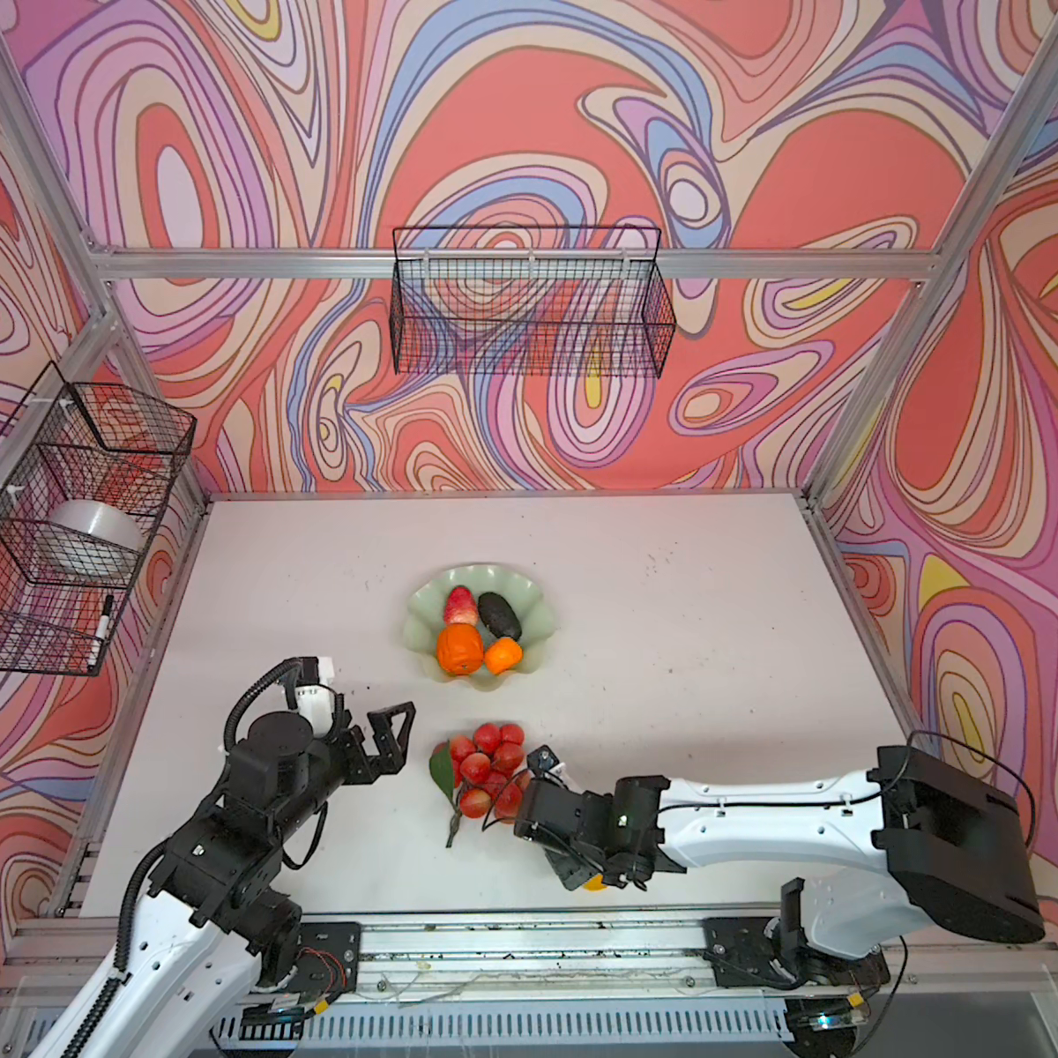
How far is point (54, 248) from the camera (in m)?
0.865
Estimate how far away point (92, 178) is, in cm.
84.8
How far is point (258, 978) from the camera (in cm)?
64.4
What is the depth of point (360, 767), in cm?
66.8
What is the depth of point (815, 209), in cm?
90.6
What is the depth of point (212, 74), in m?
0.775
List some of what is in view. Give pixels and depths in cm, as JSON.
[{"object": "silver tape roll", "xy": [85, 527], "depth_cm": 75.7}, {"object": "green circuit board", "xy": [262, 1017], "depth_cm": 71.5}]
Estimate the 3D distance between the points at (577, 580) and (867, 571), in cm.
51.1
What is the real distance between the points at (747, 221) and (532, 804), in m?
0.825
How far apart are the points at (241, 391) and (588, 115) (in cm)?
67.6
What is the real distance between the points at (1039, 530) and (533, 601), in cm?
64.1
